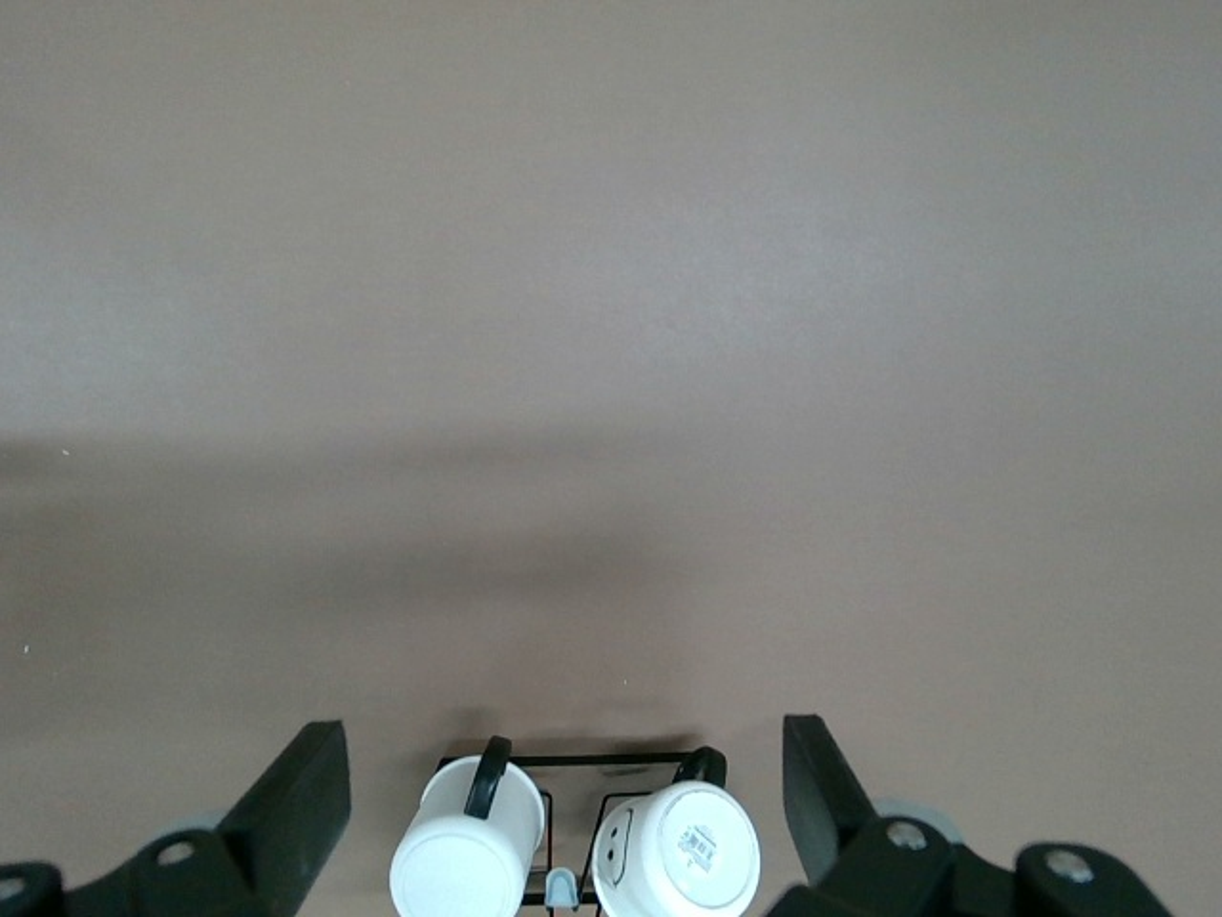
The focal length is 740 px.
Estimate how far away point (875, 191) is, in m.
0.546
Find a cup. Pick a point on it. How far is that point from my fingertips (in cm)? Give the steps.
Where the fingertips would meet: pixel (567, 730), depth ≈ 16.4 cm
Cup: pixel (464, 854), depth ≈ 46.2 cm
Ahead = object depth - fingertip depth = 46.2 - 16.4 = 29.8 cm
Right of the fingertips ≈ -8.4 cm
Down from the fingertips ≈ 18.8 cm
Distance = √(ahead² + right² + down²) = √(29.8² + (-8.4)² + 18.8²) = 36.2 cm
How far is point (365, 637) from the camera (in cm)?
60.4
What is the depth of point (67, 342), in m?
0.570
